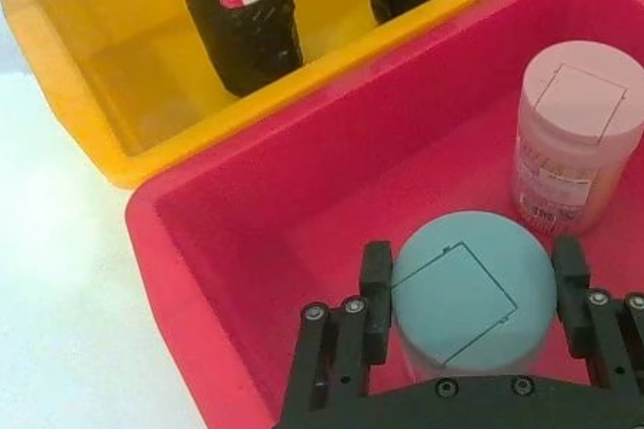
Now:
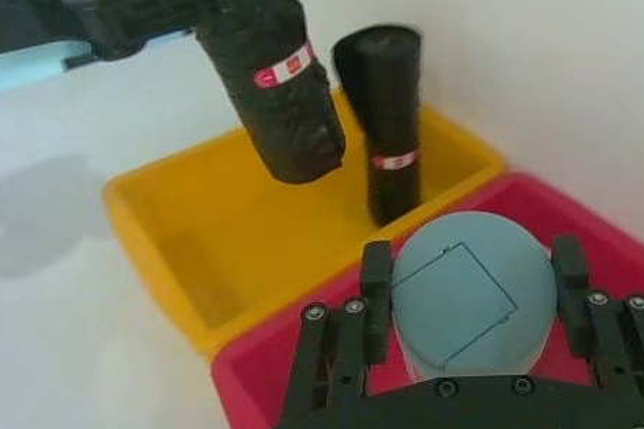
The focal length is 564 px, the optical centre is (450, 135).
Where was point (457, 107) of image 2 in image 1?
out of view
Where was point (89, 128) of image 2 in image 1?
out of view
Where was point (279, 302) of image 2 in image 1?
[229, 121]
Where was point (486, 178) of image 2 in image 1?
out of view
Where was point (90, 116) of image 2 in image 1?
out of view
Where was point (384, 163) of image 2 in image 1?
out of view
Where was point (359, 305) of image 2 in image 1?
on the gripper
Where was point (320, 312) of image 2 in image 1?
on the gripper
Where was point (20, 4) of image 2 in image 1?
out of view
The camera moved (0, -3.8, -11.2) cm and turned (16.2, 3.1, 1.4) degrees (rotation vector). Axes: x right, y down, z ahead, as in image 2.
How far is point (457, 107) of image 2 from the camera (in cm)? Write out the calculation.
Same point in image 1: out of view, so can't triangulate
Estimated depth ≈ 45.8 cm
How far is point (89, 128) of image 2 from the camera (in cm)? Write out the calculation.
Same point in image 1: out of view, so can't triangulate
Estimated depth ≈ 53.7 cm
